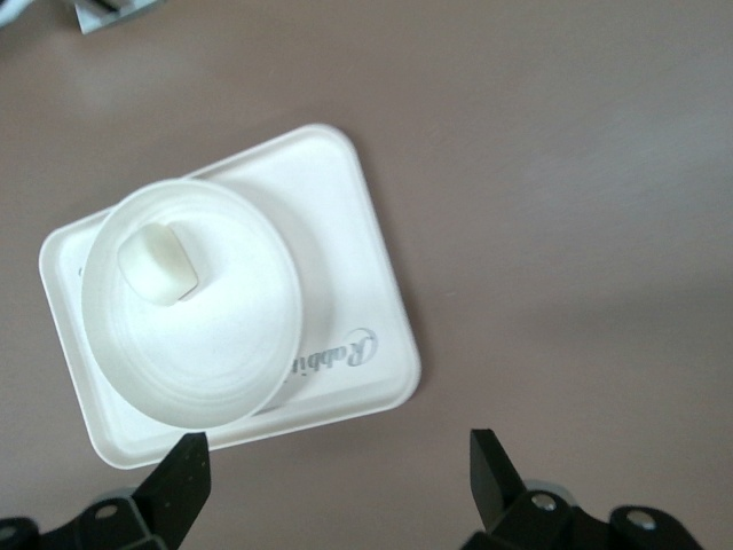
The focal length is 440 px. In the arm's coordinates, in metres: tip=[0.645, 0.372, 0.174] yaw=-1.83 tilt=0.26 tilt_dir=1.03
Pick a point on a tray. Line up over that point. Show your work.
Tray: pixel (372, 344)
Going straight down, the gripper lands at: (410, 347)
Offset right in the image ~ -0.028 m
Offset up in the image ~ 0.002 m
Image right, in the arm's axes = (cos(yaw), sin(yaw)) = (cos(-1.83), sin(-1.83)) = (-0.256, -0.967)
Image up, in the arm's axes = (-sin(yaw), cos(yaw)) = (0.967, -0.256)
Move = offset right * image right + offset up * image up = -0.028 * (-0.256, -0.967) + 0.002 * (0.967, -0.256) = (0.009, 0.027) m
Target = tip + move = (0.645, 0.372) + (0.009, 0.027) = (0.654, 0.399) m
Distance to move = sqrt(0.009**2 + 0.027**2) = 0.028 m
Lined up before the move (within 0.02 m)? 0.028 >= 0.02, so no
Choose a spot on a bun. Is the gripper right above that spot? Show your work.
Bun: pixel (158, 264)
Going straight down, the gripper lands at: (410, 347)
Offset right in the image ~ -0.181 m
Offset up in the image ~ 0.064 m
Image right, in the arm's axes = (cos(yaw), sin(yaw)) = (cos(-1.83), sin(-1.83)) = (-0.256, -0.967)
Image up, in the arm's axes = (-sin(yaw), cos(yaw)) = (0.967, -0.256)
Move = offset right * image right + offset up * image up = -0.181 * (-0.256, -0.967) + 0.064 * (0.967, -0.256) = (0.108, 0.159) m
Target = tip + move = (0.645, 0.372) + (0.108, 0.159) = (0.753, 0.531) m
Distance to move = sqrt(0.108**2 + 0.159**2) = 0.192 m
Lined up (within 0.02 m)? 0.192 >= 0.02, so no
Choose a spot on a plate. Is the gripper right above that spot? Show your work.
Plate: pixel (219, 344)
Going straight down, the gripper lands at: (410, 347)
Offset right in the image ~ -0.157 m
Offset up in the image ~ -0.003 m
Image right, in the arm's axes = (cos(yaw), sin(yaw)) = (cos(-1.83), sin(-1.83)) = (-0.256, -0.967)
Image up, in the arm's axes = (-sin(yaw), cos(yaw)) = (0.967, -0.256)
Move = offset right * image right + offset up * image up = -0.157 * (-0.256, -0.967) + (-0.003) * (0.967, -0.256) = (0.037, 0.153) m
Target = tip + move = (0.645, 0.372) + (0.037, 0.153) = (0.682, 0.525) m
Distance to move = sqrt(0.037**2 + 0.153**2) = 0.157 m
Lined up (within 0.02 m)? 0.157 >= 0.02, so no
